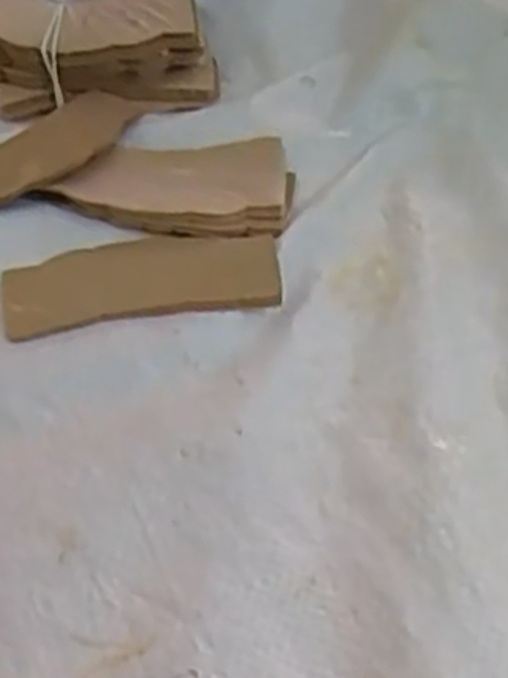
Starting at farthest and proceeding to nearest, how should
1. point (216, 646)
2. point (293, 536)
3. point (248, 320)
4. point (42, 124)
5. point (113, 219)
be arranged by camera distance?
point (42, 124)
point (113, 219)
point (248, 320)
point (293, 536)
point (216, 646)

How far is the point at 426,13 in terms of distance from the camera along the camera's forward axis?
19.85 inches

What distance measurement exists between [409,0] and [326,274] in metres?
0.190

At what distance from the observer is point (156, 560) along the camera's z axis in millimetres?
313

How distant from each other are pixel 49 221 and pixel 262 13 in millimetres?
191

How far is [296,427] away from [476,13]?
262 millimetres

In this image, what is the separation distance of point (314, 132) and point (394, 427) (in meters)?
0.174

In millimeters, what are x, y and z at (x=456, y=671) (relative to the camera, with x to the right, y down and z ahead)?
(56, 94, 291)

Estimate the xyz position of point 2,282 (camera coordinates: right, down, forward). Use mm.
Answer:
(-104, -23, 395)

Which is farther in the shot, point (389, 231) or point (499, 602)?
point (389, 231)

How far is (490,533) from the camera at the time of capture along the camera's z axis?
0.326m

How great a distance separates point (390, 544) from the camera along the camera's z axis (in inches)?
12.66

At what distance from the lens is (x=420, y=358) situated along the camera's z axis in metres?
0.378

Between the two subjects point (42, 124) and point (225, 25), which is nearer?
point (42, 124)

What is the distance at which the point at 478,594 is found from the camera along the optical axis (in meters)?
0.307

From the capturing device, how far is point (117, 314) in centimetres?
38.5

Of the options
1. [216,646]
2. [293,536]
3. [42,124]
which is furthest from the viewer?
[42,124]

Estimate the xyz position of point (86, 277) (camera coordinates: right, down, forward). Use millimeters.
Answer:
(-70, -26, 401)

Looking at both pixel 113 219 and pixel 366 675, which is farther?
pixel 113 219

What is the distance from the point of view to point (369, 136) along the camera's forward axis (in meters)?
0.472

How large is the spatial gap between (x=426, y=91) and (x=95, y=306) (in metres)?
0.208

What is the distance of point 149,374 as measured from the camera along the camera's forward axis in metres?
0.365

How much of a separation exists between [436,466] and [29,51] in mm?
275
